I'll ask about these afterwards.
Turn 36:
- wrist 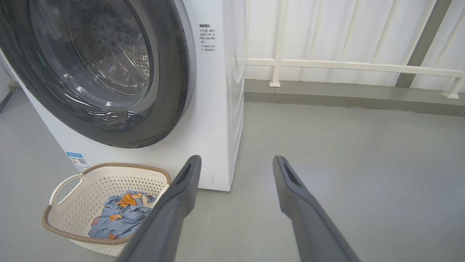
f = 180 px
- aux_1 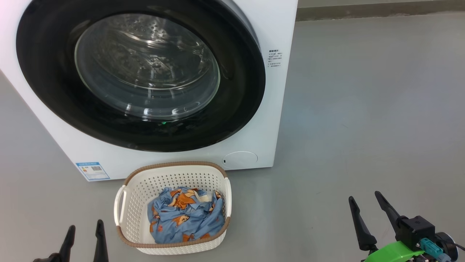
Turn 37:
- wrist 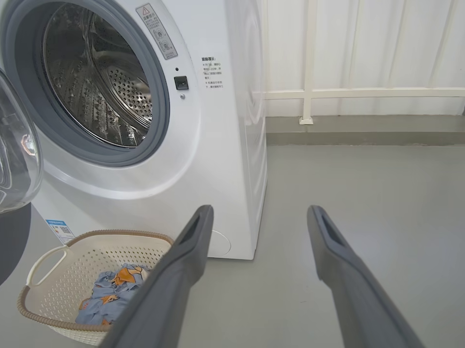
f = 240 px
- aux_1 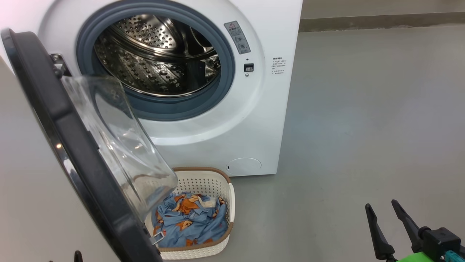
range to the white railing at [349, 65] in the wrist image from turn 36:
106.8 centimeters
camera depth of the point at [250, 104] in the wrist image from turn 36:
115.3 centimeters
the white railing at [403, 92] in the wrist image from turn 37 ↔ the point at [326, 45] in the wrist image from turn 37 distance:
42.0 centimeters
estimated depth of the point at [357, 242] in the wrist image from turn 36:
46.0 centimeters
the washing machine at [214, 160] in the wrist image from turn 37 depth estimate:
44.7 centimeters
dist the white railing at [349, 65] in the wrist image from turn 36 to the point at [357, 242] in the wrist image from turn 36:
97.8 centimeters
